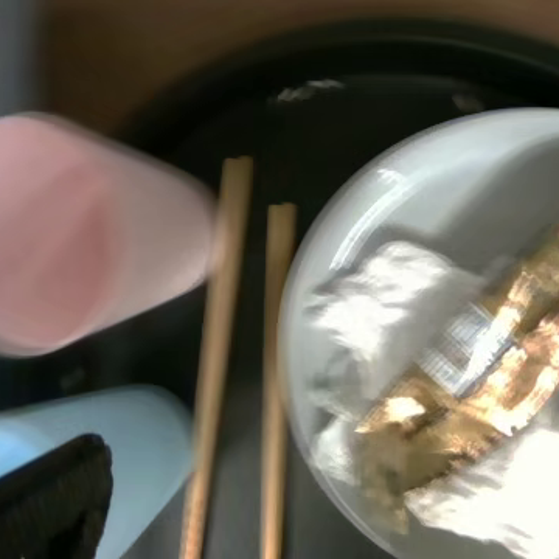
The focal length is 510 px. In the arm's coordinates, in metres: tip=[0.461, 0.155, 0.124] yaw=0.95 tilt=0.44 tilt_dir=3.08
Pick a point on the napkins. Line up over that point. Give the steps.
Napkins: at (368, 336)
Going straight down, the gripper lands at: (420, 346)
Offset right in the picture: about -0.024 m
Offset up in the picture: about 0.003 m
Picture right, in the arm's axes = (cos(yaw), sin(yaw)) = (cos(0.95), sin(0.95)) = (0.582, 0.813)
Picture up, in the arm's axes = (-sin(yaw), cos(yaw)) = (-0.813, 0.582)
Move = offset right * picture right + offset up * picture up = -0.024 * (0.582, 0.813) + 0.003 * (-0.813, 0.582) = (-0.016, -0.018) m
Goal = tip + move = (0.461, 0.155) + (-0.016, -0.018) = (0.445, 0.137) m
Distance to move = sqrt((-0.016)^2 + (-0.018)^2) = 0.024 m
Lined up to begin with (within 0.02 m)? 0.024 >= 0.02, so no
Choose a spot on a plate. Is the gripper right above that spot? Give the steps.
Plate: at (508, 171)
Going straight down, the gripper lands at: (420, 346)
Offset right in the picture: about 0.033 m
Offset up in the picture: about 0.072 m
Picture right, in the arm's axes = (cos(yaw), sin(yaw)) = (cos(0.95), sin(0.95)) = (0.582, 0.813)
Picture up, in the arm's axes = (-sin(yaw), cos(yaw)) = (-0.813, 0.582)
Move = offset right * picture right + offset up * picture up = 0.033 * (0.582, 0.813) + 0.072 * (-0.813, 0.582) = (-0.039, 0.069) m
Goal = tip + move = (0.461, 0.155) + (-0.039, 0.069) = (0.422, 0.224) m
Distance to move = sqrt((-0.039)^2 + 0.069^2) = 0.079 m
Lined up (within 0.02 m)? 0.079 >= 0.02, so no
